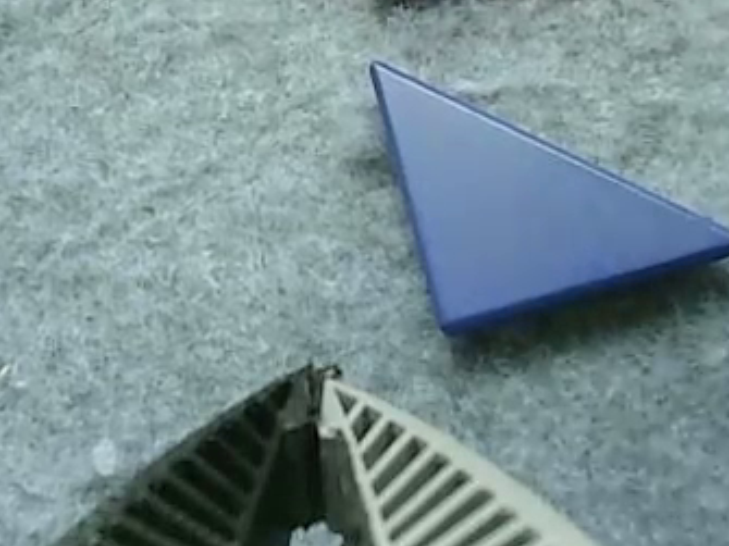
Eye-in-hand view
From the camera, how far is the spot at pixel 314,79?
17.4 cm
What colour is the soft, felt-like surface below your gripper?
The surface is a mottled grey.
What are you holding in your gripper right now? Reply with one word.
Nothing
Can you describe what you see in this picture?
A flat blue triangular piece lies on a grey, felt-like surface, with the tips of my ribbed gripper fingers at the bottom of the view.
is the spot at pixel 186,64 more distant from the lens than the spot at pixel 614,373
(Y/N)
Y
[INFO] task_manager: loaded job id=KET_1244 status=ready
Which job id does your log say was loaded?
The loaded job id is KET_1244.
